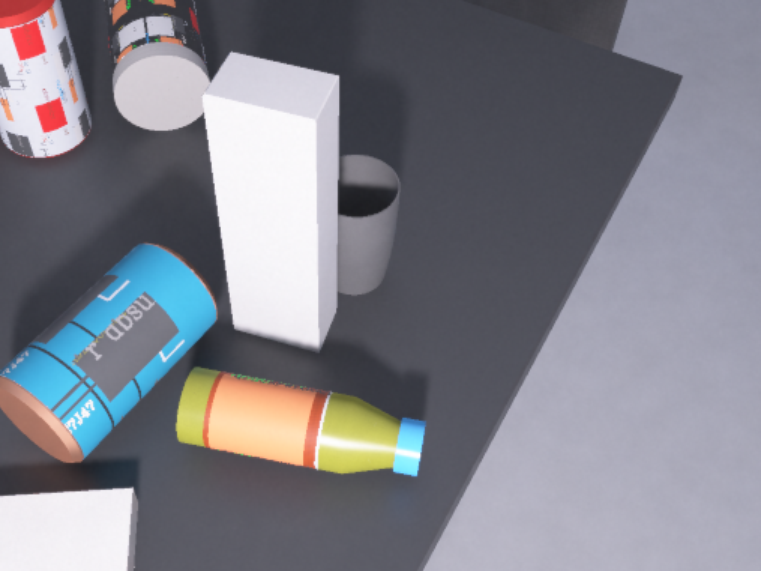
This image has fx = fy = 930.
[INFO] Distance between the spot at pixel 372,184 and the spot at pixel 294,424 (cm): 16.9 cm
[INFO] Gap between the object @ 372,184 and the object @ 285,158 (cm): 1.0 cm
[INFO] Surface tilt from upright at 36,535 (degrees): 90 degrees
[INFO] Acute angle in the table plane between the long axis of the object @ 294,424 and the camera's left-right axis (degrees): 10 degrees
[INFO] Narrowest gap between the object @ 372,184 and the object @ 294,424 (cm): 8.7 cm
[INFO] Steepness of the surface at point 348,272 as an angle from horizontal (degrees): 85 degrees
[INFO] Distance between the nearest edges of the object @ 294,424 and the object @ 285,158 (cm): 4.1 cm
